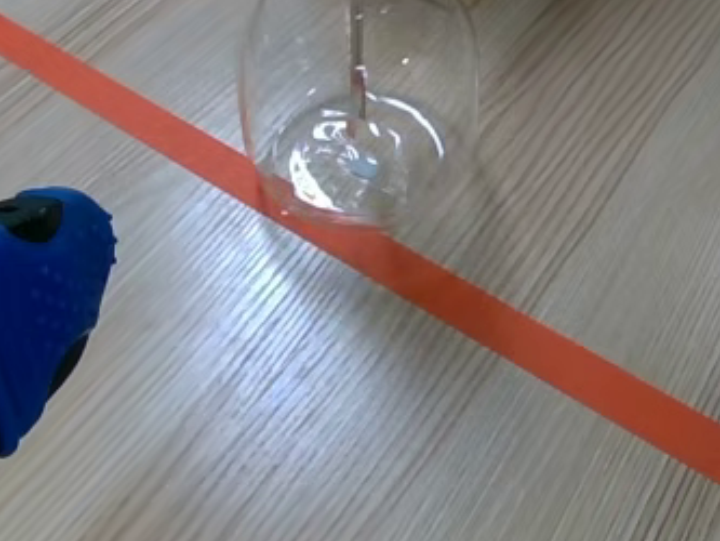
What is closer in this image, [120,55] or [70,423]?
[70,423]

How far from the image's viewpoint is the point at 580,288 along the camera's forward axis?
0.329 m

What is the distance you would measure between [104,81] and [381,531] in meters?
0.241

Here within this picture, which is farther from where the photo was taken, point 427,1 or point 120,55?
point 120,55

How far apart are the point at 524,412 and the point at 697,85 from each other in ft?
0.606

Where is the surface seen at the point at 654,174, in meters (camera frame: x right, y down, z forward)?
(0.125, -0.041, 0.356)

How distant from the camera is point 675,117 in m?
0.373

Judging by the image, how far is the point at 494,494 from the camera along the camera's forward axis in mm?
289

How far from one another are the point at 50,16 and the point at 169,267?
16.9 cm

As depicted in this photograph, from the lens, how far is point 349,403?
1.009 ft

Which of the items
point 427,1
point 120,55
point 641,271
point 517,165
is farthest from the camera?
point 120,55

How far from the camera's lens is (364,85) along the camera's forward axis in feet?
0.976

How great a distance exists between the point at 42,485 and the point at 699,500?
220 millimetres

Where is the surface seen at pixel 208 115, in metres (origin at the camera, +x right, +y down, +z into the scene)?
(-0.068, -0.070, 0.381)

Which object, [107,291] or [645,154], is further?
[645,154]

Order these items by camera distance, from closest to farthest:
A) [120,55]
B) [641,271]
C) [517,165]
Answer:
1. [641,271]
2. [517,165]
3. [120,55]

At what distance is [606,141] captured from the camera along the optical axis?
36.6cm

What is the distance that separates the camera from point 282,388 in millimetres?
312

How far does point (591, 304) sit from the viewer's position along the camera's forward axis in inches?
12.81

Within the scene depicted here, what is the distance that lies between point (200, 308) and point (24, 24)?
19.3 cm

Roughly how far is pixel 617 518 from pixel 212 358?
0.151 meters

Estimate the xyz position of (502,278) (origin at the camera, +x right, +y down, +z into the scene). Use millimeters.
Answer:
(56, 3, 332)

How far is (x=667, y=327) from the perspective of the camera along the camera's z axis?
319mm
